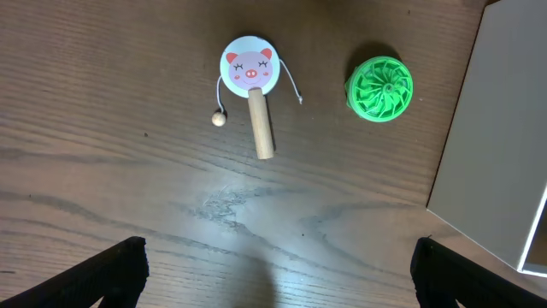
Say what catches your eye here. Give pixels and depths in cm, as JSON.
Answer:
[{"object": "ball", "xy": [380, 89], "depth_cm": 21.7}, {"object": "pig-faced rattle drum", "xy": [250, 74], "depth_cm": 23.0}]

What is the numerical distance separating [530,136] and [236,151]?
211 mm

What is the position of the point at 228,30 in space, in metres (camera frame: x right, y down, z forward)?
(-0.040, -0.104, 0.233)

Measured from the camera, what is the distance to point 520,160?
175mm

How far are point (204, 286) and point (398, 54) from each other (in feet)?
0.932

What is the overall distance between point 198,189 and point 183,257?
0.072 meters

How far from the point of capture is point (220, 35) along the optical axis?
9.20 inches

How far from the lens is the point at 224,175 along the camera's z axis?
10.08 inches

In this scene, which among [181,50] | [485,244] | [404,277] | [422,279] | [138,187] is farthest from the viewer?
[404,277]

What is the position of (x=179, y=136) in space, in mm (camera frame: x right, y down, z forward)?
(-87, -16, 248)

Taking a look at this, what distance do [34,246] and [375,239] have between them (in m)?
0.330

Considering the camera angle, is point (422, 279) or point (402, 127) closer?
point (422, 279)

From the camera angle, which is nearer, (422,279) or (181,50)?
(422,279)

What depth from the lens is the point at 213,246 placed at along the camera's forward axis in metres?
0.269

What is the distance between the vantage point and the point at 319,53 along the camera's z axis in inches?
9.39

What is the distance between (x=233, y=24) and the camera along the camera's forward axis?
23.2 centimetres

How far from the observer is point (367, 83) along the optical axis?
0.218 metres

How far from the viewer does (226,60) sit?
0.749 ft
